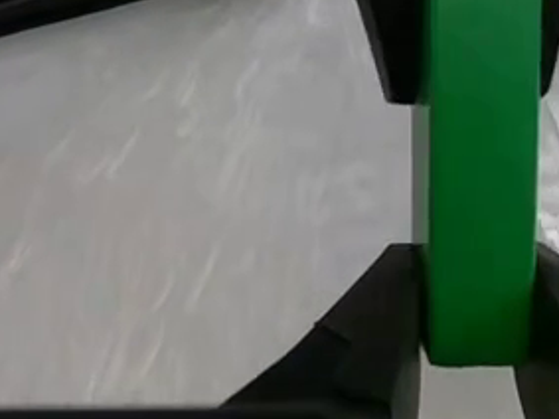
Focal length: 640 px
Query: What's the range from the camera to the spot at (99, 52)? (in millimetres) Answer in JSON.
Result: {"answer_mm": 378}
Query: What's the as-the-crow-flies distance from the spot at (348, 58) to the spot at (320, 303)? (in millimetres) Answer in JSON.
Result: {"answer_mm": 131}
Query: Which has more distance from the camera: the spot at (157, 263) or the spot at (461, 125)? Answer in JSON.
Result: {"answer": "spot at (157, 263)"}
Query: please estimate depth for the spot at (320, 303)
(in millimetres) Answer in JSON.
Result: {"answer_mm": 245}
Query: Need to know how much deeper the spot at (184, 362) is than the spot at (435, 311). (in millimetres) Answer in JSON.
Result: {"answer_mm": 163}
Query: Not the pixel distance, the real one: how far is the spot at (461, 125) from the spot at (184, 362)? (in millimetres) Answer in JSON.
Result: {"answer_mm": 188}
